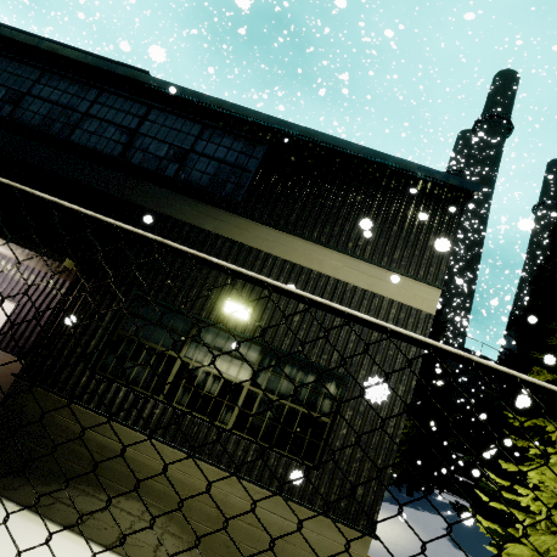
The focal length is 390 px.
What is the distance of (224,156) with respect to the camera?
7.84 m

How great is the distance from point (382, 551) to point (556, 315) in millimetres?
10301

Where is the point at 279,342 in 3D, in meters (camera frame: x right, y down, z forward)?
(0.02, 1.05, 6.48)

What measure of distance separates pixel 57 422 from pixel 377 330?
645 cm

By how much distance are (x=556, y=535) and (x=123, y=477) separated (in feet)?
25.1

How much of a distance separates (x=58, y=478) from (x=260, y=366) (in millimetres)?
3378

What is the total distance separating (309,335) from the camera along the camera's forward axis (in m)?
6.51

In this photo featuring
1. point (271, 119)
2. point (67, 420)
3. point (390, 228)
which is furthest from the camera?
point (271, 119)

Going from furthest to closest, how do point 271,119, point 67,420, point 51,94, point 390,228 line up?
point 51,94, point 271,119, point 390,228, point 67,420

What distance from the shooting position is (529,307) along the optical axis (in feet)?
50.8

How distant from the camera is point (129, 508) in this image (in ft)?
18.9

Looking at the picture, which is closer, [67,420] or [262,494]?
[262,494]

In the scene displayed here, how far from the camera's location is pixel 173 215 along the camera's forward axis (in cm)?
727

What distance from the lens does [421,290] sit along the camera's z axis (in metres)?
6.72

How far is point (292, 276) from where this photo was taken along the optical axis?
6.85 metres

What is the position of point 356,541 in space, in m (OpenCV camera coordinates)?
(1.12, 3.74, 5.56)

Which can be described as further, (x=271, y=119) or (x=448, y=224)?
(x=271, y=119)

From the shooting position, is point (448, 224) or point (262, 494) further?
point (448, 224)

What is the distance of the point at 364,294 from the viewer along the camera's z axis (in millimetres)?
6713

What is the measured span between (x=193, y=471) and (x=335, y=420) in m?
2.26

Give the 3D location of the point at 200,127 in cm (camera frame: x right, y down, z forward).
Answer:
(-162, -315, 808)

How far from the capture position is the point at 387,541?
1235 centimetres

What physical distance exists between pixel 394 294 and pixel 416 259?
0.80 m
